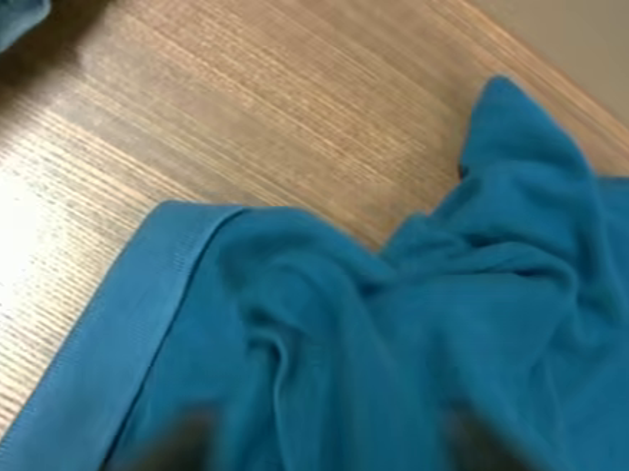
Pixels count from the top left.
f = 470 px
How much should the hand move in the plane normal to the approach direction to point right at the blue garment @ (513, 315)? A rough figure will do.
Right: 8 cm / down: 4 cm.
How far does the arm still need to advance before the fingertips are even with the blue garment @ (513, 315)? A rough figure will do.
Approx. 10 cm.
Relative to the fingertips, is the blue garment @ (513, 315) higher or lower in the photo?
Higher.
